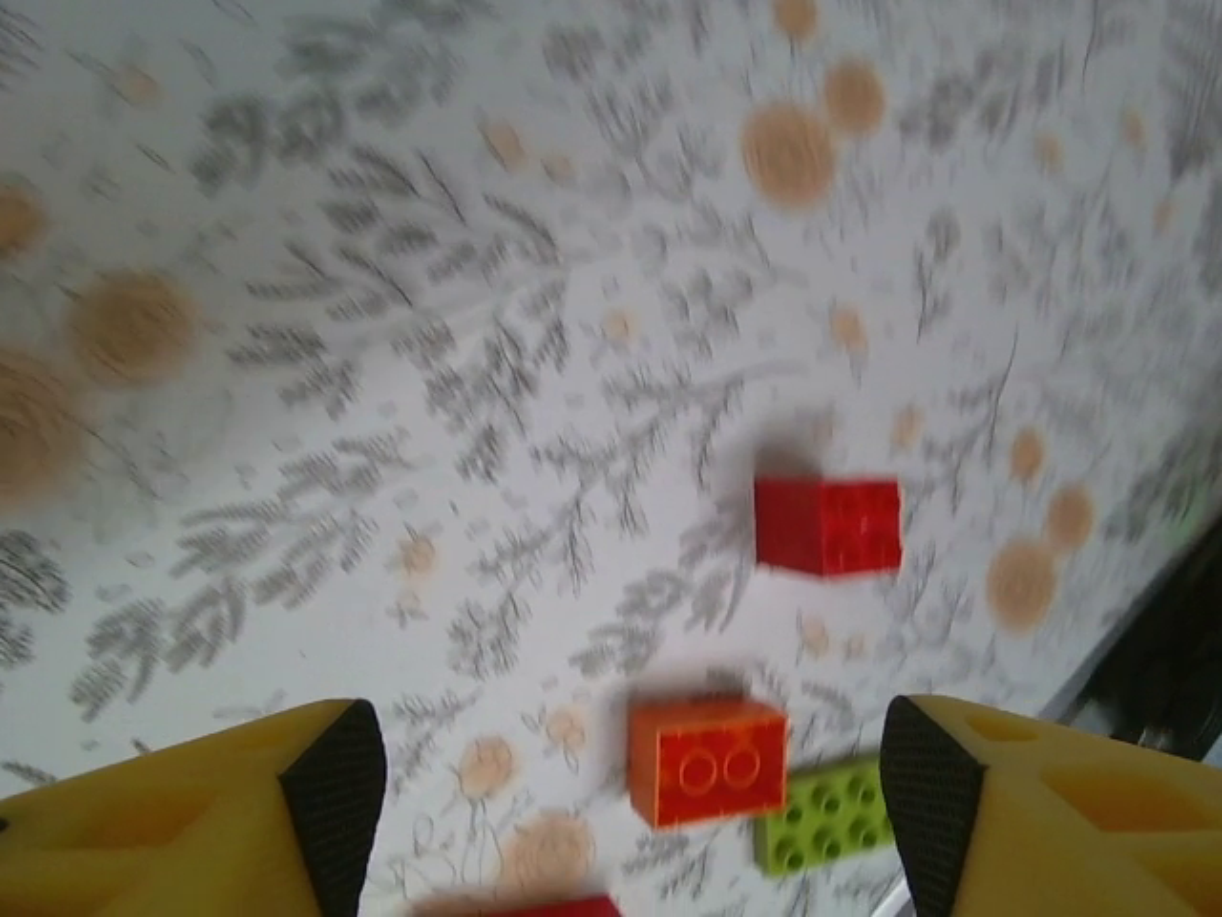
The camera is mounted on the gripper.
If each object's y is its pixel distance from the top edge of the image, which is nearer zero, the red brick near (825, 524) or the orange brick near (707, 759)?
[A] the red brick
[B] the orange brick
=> [A] the red brick
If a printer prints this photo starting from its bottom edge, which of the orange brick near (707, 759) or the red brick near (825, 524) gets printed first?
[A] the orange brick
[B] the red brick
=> [A] the orange brick
